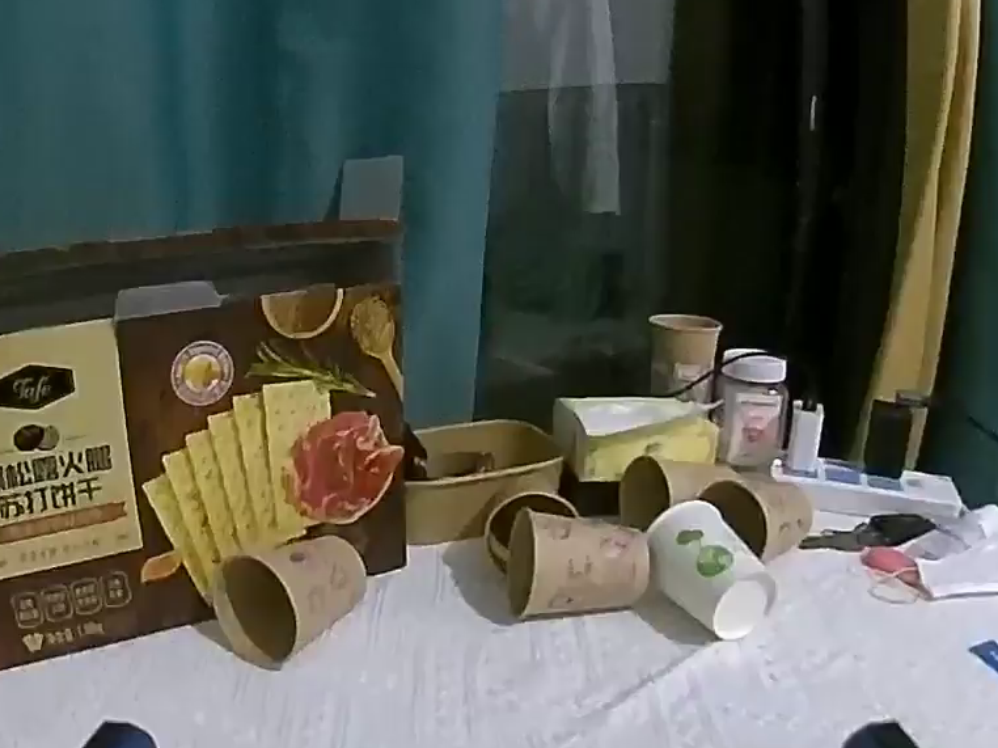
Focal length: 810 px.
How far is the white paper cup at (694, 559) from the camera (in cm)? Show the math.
Actual span ≈ 10.0 cm
Edges: (659, 516), (751, 628)
Span in the image = √((751 − 659)² + (628 − 516)²) = 145 px
Distance from the camera = focal length × actual span / span in the image = 810 × 10.0 / 145 = 55.9 cm
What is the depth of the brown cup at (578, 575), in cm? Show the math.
Actual span ≈ 6.2 cm
Edges: (578, 519), (578, 612)
Span in the image = 612 − 519 = 93 px
Distance from the camera = focal length × actual span / span in the image = 810 × 6.2 / 93 = 54.0 cm
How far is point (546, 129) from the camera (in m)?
1.433
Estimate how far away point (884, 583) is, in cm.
58.9
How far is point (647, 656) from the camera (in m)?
0.509
